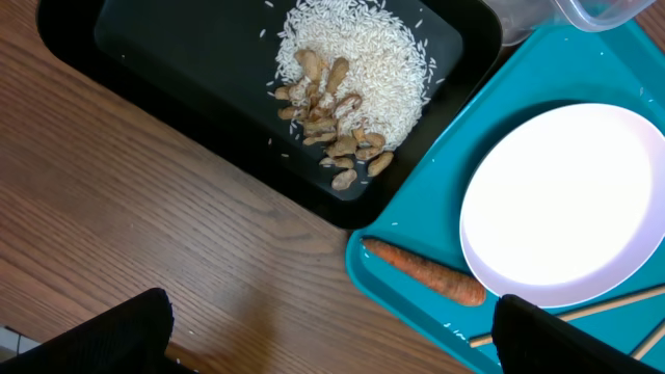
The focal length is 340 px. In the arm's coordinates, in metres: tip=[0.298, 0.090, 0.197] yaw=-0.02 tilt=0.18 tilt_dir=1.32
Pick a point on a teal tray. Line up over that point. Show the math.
Teal tray: at (572, 67)
Going straight down, the gripper lands at: (323, 162)
Offset right in the picture: about 0.201 m
Offset up in the picture: about 0.080 m
Picture right, in the arm's axes = (cos(yaw), sin(yaw)) = (cos(-0.02), sin(-0.02)) = (1.000, -0.020)
Picture up, in the arm's axes = (-sin(yaw), cos(yaw)) = (0.020, 1.000)
Move = offset right * picture right + offset up * picture up = 0.201 * (1.000, -0.020) + 0.080 * (0.020, 1.000) = (0.203, 0.076) m
New position = tip + move = (0.298, 0.090) + (0.203, 0.076) = (0.501, 0.166) m
Length of the move = sqrt(0.203^2 + 0.076^2) = 0.217 m
Lined up before moving (within 0.02 m)? 0.217 >= 0.02, so no
